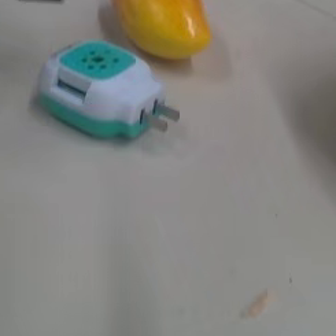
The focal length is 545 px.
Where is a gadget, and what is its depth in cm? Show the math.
Position in the image: (96, 88)
Opposite edges: (47, 62), (166, 122)
Size in the image = √((166 - 47)² + (122 - 62)²) = 133 px
Actual size ≈ 7.0 cm
Depth = focal length × actual size / size in the image = 545 × 7.0 / 133 = 28.7 cm
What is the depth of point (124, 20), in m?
0.350
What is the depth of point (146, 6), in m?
0.335
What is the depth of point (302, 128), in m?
0.304
